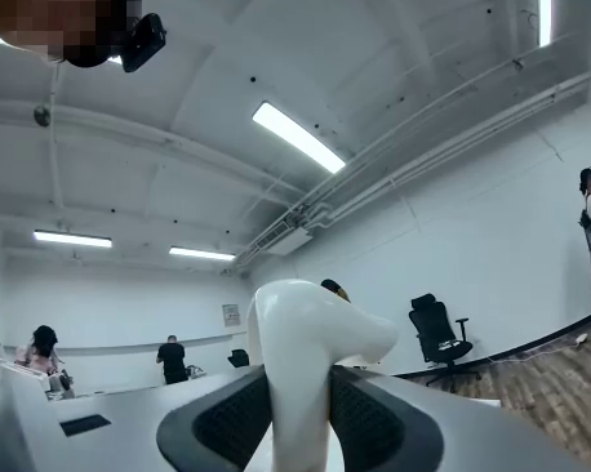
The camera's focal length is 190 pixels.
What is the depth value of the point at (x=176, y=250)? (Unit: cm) The depth is 299.9 cm.
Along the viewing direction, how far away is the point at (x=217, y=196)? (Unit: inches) 125.0 in.
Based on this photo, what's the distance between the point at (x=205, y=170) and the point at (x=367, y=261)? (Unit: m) Around 2.848 m, point to point.
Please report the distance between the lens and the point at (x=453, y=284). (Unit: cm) It's 216.8 cm away.
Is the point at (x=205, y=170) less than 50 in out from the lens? Nope
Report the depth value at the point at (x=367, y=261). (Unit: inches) 125.8 in, roughly.
